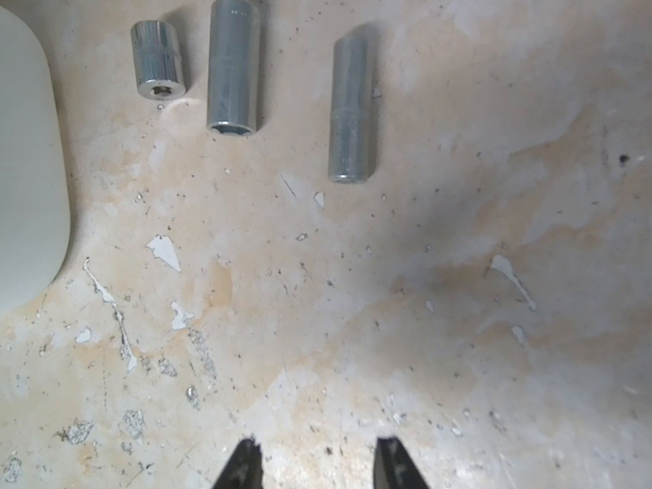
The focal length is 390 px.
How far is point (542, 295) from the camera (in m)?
0.130
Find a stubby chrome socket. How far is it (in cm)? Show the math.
Location: (158, 59)
Edge pixels: (134, 63), (181, 57)
Apparent size = sqrt((181 - 134)^2 + (63 - 57)^2) = 47 px
Physical size ≈ 1.9 cm
Depth = focal length * physical size / apparent size = 390 * 1.9 / 47 = 15.8 cm
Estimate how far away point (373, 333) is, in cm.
14.8
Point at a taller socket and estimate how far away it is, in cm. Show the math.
Location: (234, 14)
Edge pixels: (208, 65), (258, 67)
Apparent size = sqrt((258 - 208)^2 + (67 - 65)^2) = 50 px
Physical size ≈ 1.9 cm
Depth = focal length * physical size / apparent size = 390 * 1.9 / 50 = 14.8 cm
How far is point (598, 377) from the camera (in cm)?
12.5
